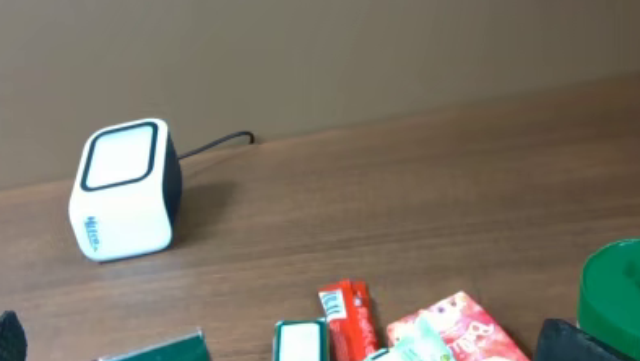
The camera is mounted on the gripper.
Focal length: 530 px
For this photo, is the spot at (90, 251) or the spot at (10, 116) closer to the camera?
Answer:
The spot at (90, 251)
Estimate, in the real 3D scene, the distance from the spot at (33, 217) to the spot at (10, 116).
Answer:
About 0.142 m
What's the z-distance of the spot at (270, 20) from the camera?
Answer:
About 0.574 m
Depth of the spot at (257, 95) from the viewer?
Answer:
About 0.619 m
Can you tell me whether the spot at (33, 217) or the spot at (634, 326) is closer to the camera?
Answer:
The spot at (634, 326)
